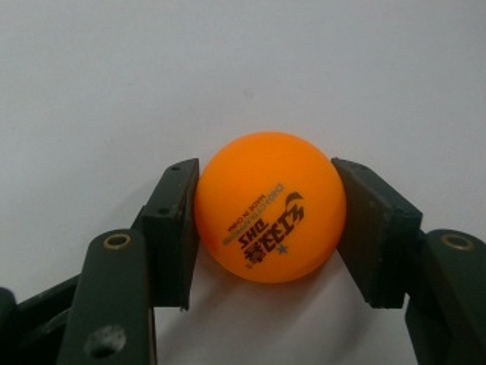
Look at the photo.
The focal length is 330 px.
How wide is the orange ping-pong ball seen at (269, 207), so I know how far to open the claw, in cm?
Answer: 3.2 centimetres.
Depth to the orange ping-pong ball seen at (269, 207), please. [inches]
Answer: 2.4 inches.
